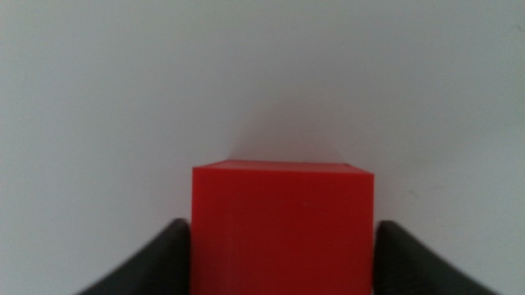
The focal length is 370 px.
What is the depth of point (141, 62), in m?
0.17
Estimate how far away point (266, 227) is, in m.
0.11
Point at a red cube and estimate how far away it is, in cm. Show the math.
Position in the image: (283, 213)
Opposite edges: (191, 227), (372, 227)
Size in the image = 372 - 191 = 181 px
Real size ≈ 5.3 cm
Distance from the camera = focal length * real size / size in the image = 370 * 5.3 / 181 = 10.8 cm
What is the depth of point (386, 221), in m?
0.12
